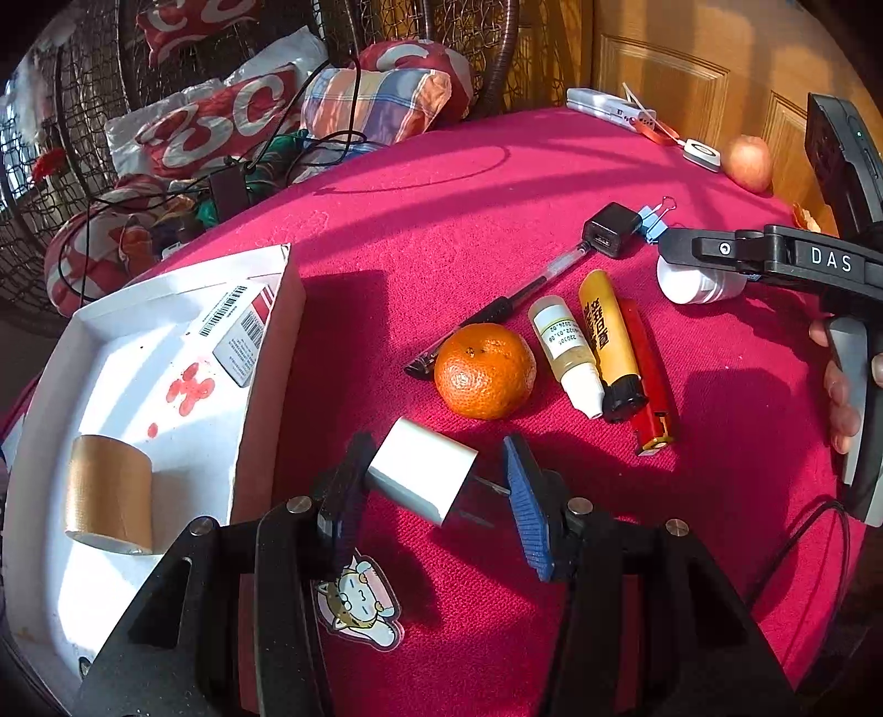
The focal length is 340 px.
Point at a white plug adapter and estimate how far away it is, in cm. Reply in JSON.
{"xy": [423, 477], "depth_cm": 9.3}
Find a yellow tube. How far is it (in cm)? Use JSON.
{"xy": [610, 342], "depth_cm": 13.2}
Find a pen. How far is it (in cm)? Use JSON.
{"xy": [514, 304], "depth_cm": 16.9}
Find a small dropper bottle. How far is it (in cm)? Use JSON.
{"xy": [566, 353], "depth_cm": 13.4}
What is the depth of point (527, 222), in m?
0.219
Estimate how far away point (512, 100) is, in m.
0.546
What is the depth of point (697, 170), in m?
0.287
